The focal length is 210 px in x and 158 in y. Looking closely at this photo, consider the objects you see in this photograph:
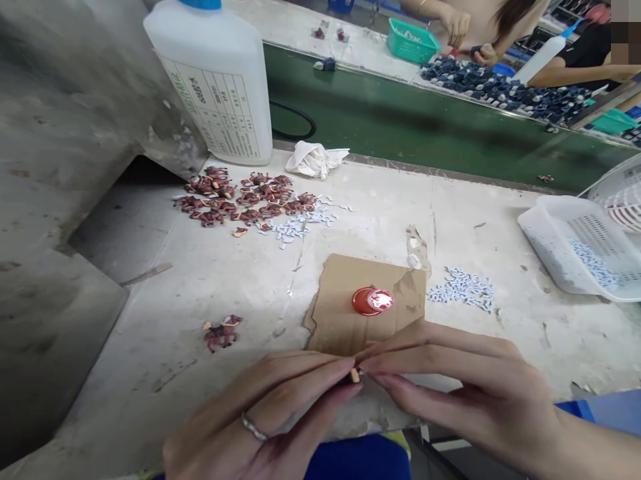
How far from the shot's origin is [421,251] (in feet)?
0.875

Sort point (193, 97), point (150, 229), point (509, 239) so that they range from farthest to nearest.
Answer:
1. point (509, 239)
2. point (150, 229)
3. point (193, 97)

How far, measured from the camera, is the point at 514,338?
8.70 inches

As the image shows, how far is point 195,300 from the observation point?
20.8cm

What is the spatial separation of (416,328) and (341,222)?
7.10 inches

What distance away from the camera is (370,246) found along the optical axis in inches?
10.20

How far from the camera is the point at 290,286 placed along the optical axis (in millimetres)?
224

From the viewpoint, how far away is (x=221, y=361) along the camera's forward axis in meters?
0.185

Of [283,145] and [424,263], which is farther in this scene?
[283,145]

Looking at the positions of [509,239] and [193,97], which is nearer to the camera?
[193,97]

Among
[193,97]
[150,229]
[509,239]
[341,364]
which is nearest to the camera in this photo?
[341,364]

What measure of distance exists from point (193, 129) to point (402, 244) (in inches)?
11.51

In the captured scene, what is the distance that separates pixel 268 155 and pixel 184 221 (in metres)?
0.149

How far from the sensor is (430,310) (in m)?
0.229

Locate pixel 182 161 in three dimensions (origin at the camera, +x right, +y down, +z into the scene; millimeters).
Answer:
(-140, -107, 235)

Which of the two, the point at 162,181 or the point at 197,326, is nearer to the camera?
the point at 197,326

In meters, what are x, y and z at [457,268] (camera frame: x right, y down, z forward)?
(0.185, 0.051, 0.257)

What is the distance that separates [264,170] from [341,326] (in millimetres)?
264

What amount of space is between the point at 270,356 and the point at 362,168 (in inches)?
12.78

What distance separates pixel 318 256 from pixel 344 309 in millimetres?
81

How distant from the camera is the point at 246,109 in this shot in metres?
0.203

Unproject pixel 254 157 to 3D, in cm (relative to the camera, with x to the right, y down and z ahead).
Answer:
(-7.9, -13.4, 26.9)

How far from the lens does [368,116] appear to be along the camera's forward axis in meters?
0.408
